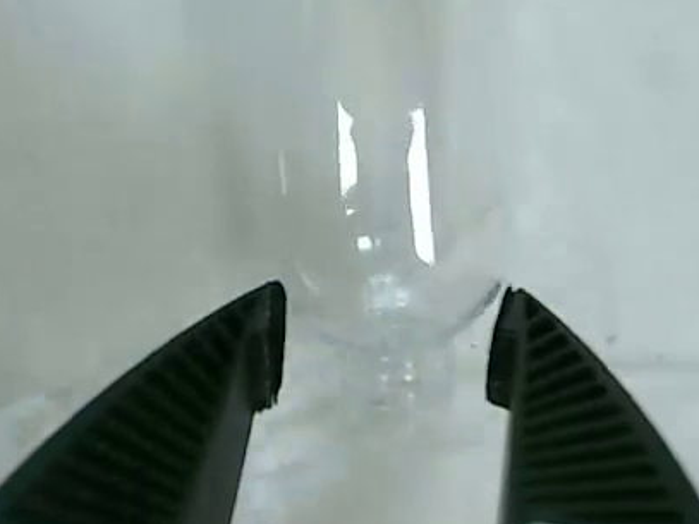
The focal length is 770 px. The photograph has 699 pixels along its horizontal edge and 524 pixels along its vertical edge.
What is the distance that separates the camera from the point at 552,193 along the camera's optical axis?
0.145 metres

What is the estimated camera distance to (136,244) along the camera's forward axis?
0.488ft

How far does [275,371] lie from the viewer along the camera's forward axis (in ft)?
0.434

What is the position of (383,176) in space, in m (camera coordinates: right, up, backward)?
(0.006, 0.016, -0.145)

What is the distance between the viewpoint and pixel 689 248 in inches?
5.82

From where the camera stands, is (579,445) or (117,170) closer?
(579,445)

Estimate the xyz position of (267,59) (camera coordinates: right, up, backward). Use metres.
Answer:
(-0.015, 0.037, -0.140)

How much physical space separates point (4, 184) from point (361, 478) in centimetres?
9.1

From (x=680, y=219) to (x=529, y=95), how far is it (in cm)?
3.7

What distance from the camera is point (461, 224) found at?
14.7 centimetres

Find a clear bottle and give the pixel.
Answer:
(363, 78)

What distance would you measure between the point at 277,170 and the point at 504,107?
0.044m

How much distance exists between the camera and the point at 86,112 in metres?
0.143

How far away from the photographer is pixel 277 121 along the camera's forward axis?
14.3 centimetres

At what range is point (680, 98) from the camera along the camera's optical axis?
0.141 meters

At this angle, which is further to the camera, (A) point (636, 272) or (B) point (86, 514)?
(A) point (636, 272)

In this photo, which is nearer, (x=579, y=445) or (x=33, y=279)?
(x=579, y=445)

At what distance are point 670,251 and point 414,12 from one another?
0.066m
